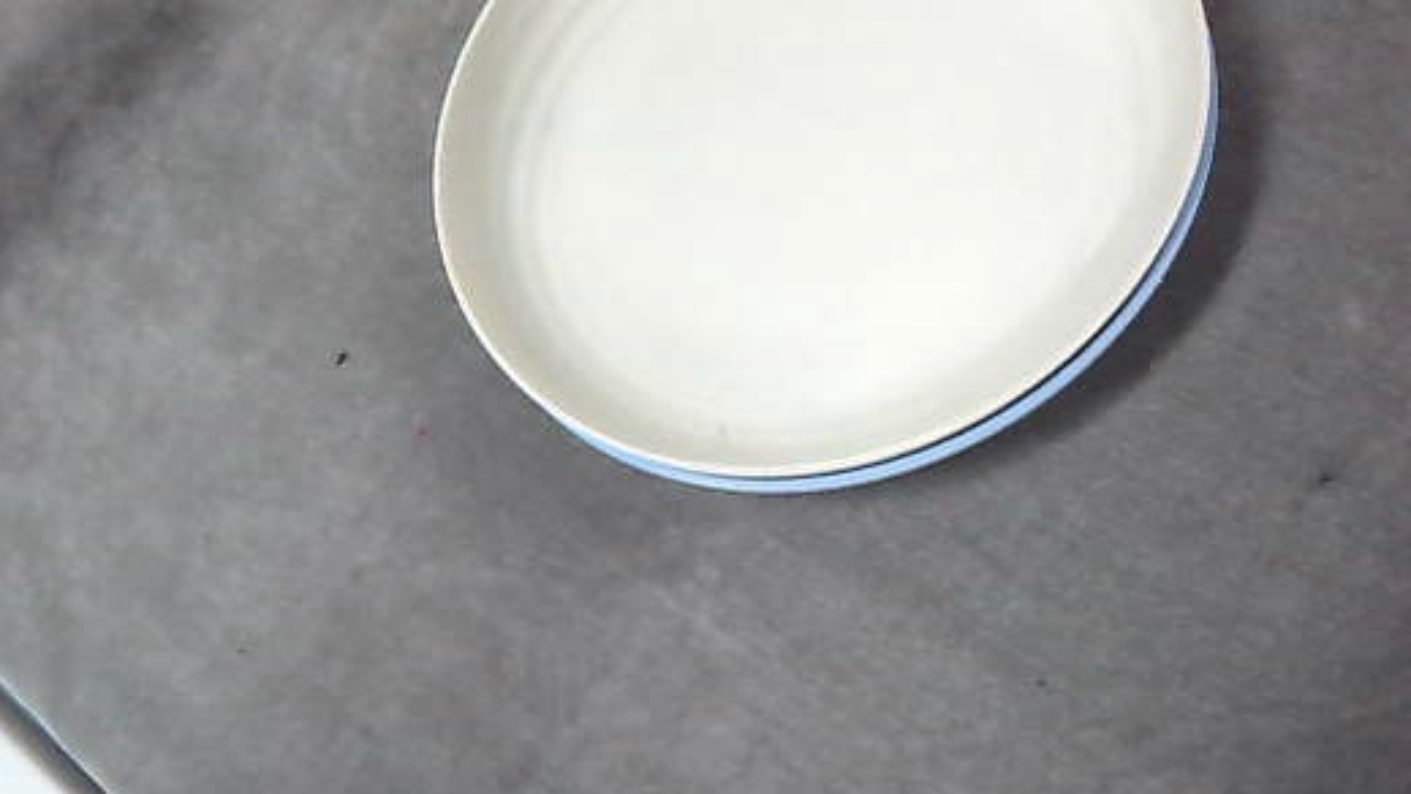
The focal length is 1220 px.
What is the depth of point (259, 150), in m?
0.43
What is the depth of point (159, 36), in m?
0.47
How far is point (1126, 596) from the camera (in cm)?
29.3
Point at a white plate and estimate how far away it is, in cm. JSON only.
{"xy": [800, 186], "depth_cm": 34.8}
